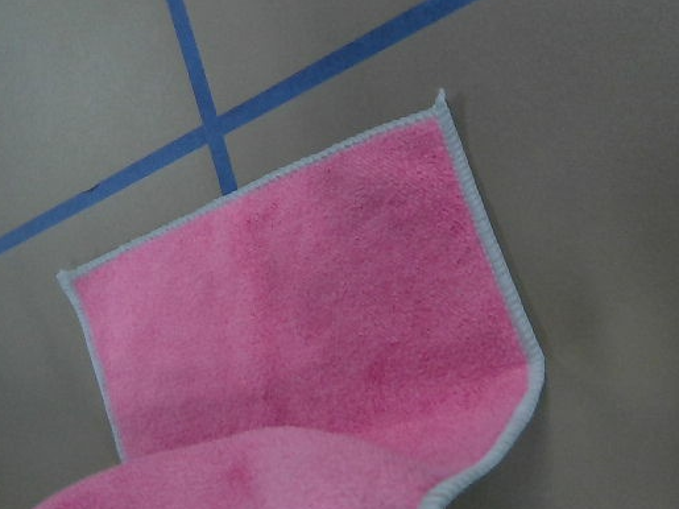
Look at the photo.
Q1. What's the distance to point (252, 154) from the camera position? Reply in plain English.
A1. That's 11.6 inches.

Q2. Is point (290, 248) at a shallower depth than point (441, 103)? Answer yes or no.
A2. No

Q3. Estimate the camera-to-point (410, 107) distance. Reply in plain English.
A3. The camera is 10.0 inches from point (410, 107).

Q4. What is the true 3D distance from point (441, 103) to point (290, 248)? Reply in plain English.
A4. About 3.8 inches apart.

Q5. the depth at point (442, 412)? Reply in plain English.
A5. 9.9 inches from the camera.

